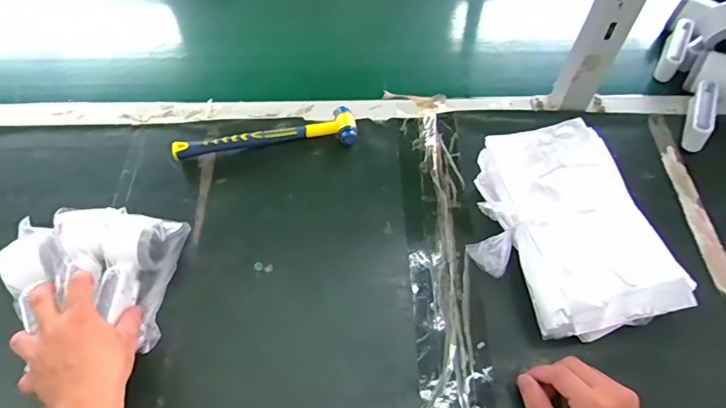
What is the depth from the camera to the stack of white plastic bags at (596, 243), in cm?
53.0
